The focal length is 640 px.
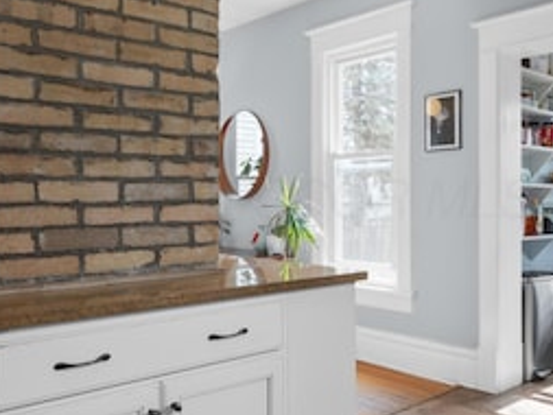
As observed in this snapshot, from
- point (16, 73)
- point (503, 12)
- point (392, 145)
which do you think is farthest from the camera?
point (392, 145)

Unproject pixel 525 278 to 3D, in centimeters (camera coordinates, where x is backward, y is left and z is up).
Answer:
(-389, -160, -45)

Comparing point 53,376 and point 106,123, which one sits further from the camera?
point 106,123

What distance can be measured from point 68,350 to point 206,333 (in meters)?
0.36

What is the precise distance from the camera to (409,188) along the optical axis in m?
4.22

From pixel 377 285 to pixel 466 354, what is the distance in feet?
2.96

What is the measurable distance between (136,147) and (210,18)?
0.56 m

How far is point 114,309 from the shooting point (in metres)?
1.67

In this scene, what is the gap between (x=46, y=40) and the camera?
2014 millimetres

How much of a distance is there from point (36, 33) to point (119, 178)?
18.7 inches

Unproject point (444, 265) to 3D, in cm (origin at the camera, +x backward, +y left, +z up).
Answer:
(-398, -109, -37)

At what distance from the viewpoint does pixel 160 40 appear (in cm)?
224

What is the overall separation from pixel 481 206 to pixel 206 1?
2140mm

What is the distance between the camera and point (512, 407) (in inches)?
134

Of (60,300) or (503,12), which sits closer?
(60,300)

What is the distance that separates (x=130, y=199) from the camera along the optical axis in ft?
7.10

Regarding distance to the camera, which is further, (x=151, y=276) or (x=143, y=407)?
(x=151, y=276)

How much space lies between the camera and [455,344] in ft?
12.9

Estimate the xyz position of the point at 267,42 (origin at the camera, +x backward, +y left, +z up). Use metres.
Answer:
(-5.48, 0.04, 1.39)

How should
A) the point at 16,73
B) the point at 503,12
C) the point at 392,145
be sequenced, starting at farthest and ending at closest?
the point at 392,145, the point at 503,12, the point at 16,73

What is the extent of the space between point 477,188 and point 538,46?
0.90 meters

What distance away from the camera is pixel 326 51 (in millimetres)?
4858

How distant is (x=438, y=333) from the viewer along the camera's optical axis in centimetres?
404
